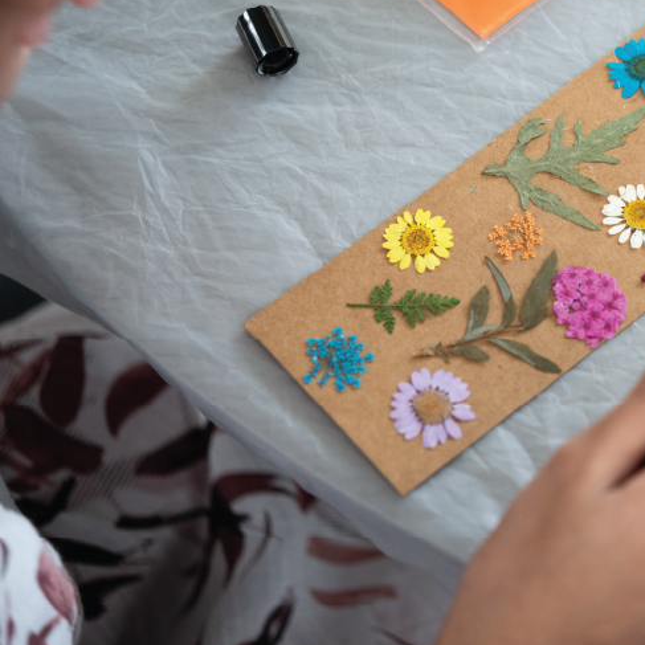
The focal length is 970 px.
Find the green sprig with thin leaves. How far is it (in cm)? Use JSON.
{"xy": [506, 325], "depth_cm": 31.9}
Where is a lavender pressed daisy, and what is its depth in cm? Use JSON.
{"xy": [431, 407], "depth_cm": 31.2}
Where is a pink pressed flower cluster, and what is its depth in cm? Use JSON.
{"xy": [588, 303], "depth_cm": 32.0}
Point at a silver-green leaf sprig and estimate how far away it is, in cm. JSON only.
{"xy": [563, 160], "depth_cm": 33.5}
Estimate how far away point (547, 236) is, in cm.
32.8
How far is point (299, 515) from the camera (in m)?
0.351
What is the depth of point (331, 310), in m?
0.324
